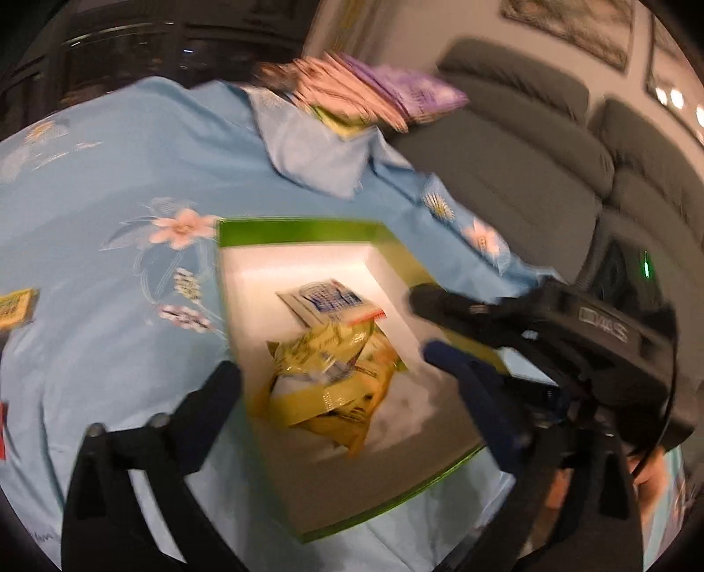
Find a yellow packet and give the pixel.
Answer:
[16, 305]

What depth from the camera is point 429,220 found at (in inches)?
20.30

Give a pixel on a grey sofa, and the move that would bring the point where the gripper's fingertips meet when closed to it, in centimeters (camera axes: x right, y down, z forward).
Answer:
[528,145], offset (49.1, -43.0, 42.8)

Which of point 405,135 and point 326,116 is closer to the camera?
point 326,116

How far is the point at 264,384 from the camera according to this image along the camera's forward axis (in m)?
0.20

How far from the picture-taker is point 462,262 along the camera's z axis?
469 millimetres

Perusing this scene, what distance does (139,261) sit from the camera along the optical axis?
247mm

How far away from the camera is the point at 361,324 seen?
23.1cm

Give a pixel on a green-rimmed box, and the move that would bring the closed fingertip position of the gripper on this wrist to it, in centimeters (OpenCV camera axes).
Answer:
(299, 231), offset (-5.6, -9.5, 15.3)

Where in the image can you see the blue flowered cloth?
[110, 175]

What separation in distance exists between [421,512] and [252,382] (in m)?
0.17

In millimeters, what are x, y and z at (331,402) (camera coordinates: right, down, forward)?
(-14, 76, 168)

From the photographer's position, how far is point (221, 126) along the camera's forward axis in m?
0.42

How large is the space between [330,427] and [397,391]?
85 millimetres

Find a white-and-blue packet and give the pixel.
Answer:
(325, 299)

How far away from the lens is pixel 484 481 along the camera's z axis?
18.2 centimetres

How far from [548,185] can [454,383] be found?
59.3cm

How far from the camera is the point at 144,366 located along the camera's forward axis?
0.17m

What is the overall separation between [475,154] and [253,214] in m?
0.55

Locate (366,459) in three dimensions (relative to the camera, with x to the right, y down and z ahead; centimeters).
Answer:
(1.1, 12.9, 17.4)

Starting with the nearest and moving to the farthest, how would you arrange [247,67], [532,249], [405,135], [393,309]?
[393,309]
[532,249]
[405,135]
[247,67]

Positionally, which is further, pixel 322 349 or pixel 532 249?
pixel 532 249
